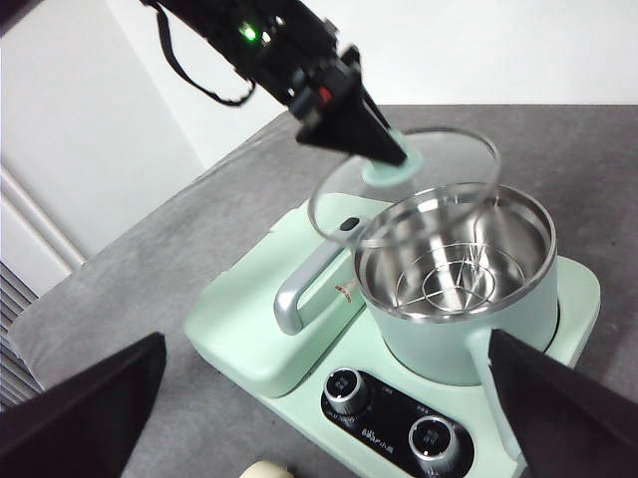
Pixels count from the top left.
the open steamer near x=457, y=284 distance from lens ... 36.8 centimetres
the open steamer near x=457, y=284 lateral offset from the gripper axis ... right by 10.6 centimetres
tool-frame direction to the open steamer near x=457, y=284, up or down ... down
